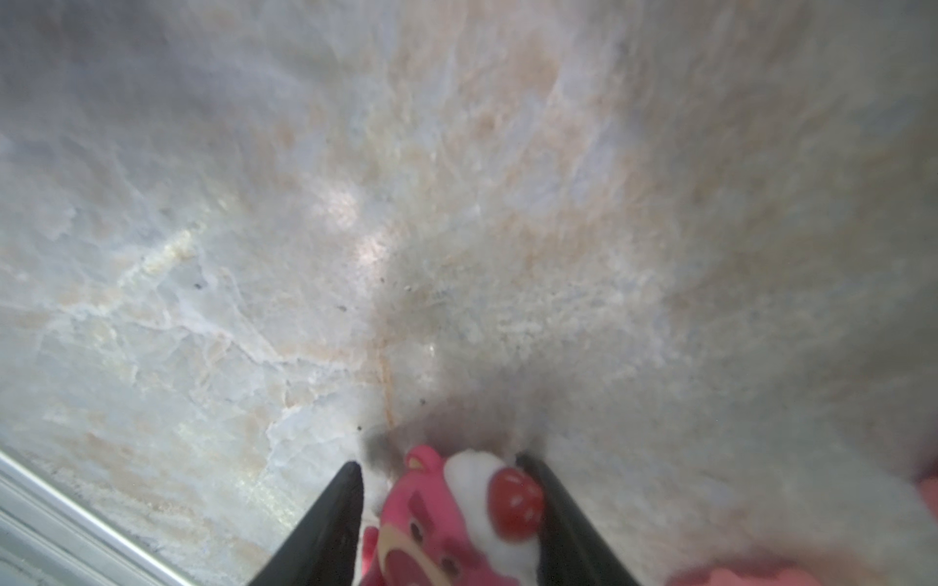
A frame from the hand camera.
Q: What's the sideways correction so the jaws line up with the strawberry-capped bear in inches?
A: Probably 0.2 in right.
Q: How far into the scene is the strawberry-capped bear, counting from the camera in inches?
A: Its depth is about 2.9 in.
